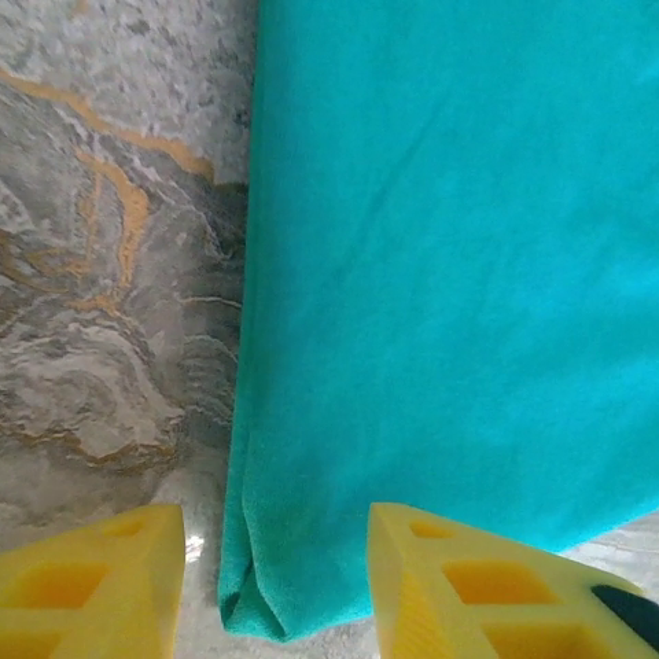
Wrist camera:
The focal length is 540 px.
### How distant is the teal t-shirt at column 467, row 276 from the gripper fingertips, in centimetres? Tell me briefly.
Estimated at 6.3 centimetres.

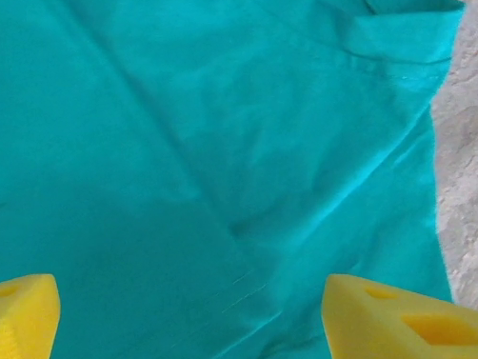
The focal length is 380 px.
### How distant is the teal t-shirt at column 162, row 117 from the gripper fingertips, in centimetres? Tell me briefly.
Estimated at 7.0 centimetres.

